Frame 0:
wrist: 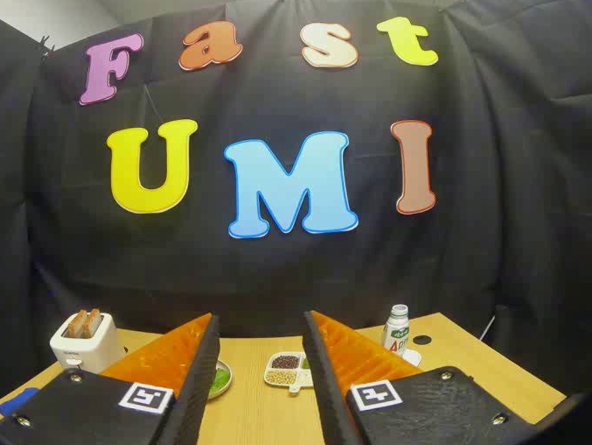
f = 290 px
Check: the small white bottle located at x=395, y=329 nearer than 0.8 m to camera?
Yes.

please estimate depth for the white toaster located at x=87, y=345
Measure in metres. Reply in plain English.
Close to 0.404 m.

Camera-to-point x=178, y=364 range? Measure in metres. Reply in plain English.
About 0.091 m.

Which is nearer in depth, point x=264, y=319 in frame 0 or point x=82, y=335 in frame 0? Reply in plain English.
Point x=82, y=335 in frame 0 is closer to the camera.

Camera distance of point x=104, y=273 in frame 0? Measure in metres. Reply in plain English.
Somewhere near 0.743 m.

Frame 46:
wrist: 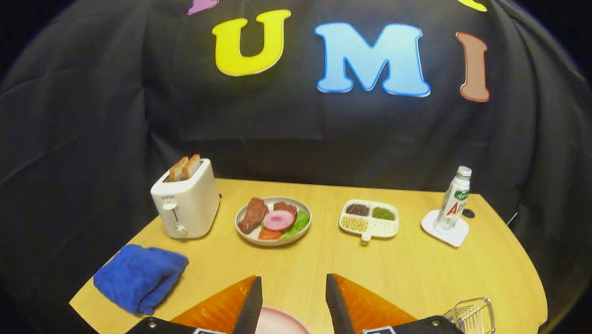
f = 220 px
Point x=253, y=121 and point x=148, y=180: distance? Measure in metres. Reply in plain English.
Close to 0.613 m.

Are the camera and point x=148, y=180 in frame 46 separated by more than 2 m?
No.

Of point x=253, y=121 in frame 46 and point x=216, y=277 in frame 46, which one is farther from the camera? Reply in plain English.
The more distant is point x=253, y=121 in frame 46.

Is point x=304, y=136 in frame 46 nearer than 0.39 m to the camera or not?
No.

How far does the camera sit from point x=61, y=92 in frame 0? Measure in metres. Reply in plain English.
Somewhere near 0.695 m.

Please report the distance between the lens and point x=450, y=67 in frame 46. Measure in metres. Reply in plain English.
Its depth is about 0.521 m.

